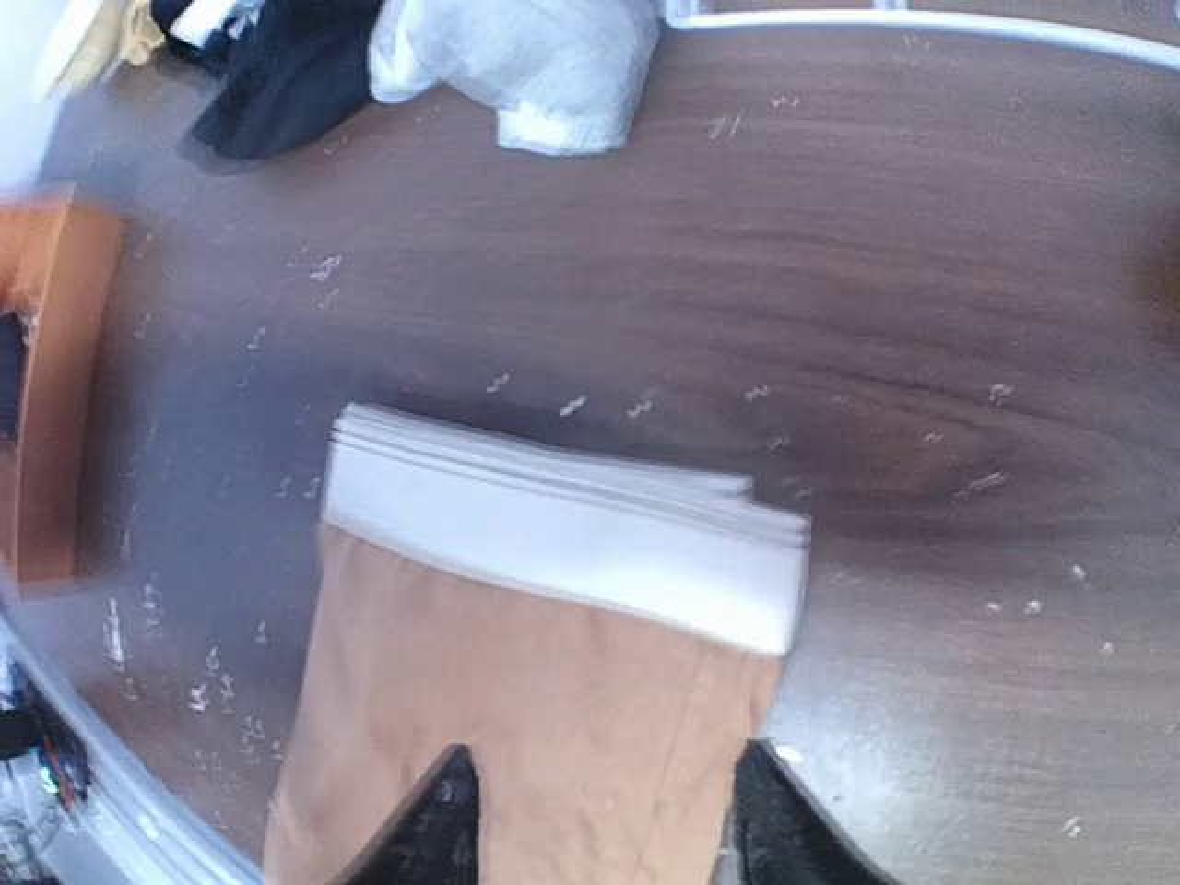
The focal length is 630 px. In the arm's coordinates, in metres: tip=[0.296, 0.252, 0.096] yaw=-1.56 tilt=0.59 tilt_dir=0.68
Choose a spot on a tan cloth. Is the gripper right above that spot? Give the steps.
Tan cloth: at (603, 723)
Where the gripper would land: (722, 640)
Gap right in the picture ≈ -0.037 m
Gap up in the picture ≈ -0.031 m
Picture right, in the arm's axes = (cos(yaw), sin(yaw)) = (cos(-1.56), sin(-1.56)) = (0.011, -1.000)
Picture up, in the arm's axes = (-sin(yaw), cos(yaw)) = (1.000, 0.011)
Move = gap right * picture right + gap up * picture up = -0.037 * (0.011, -1.000) + (-0.031) * (1.000, 0.011) = (-0.031, 0.037) m
Target = tip + move = (0.296, 0.252) + (-0.031, 0.037) = (0.265, 0.289) m
Length of the move = sqrt((-0.031)^2 + 0.037^2) = 0.048 m
Lined up (within 0.02 m)? 0.048 >= 0.02, so no
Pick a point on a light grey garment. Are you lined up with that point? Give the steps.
Light grey garment: at (559, 65)
Where the gripper would land: (722, 640)
Gap right in the picture ≈ -0.031 m
Gap up in the picture ≈ 0.165 m
Picture right, in the arm's axes = (cos(yaw), sin(yaw)) = (cos(-1.56), sin(-1.56)) = (0.011, -1.000)
Picture up, in the arm's axes = (-sin(yaw), cos(yaw)) = (1.000, 0.011)
Move = gap right * picture right + gap up * picture up = -0.031 * (0.011, -1.000) + 0.165 * (1.000, 0.011) = (0.165, 0.033) m
Target = tip + move = (0.296, 0.252) + (0.165, 0.033) = (0.461, 0.285) m
Length of the move = sqrt(0.165^2 + 0.033^2) = 0.168 m
Lined up (within 0.02 m)? 0.168 >= 0.02, so no
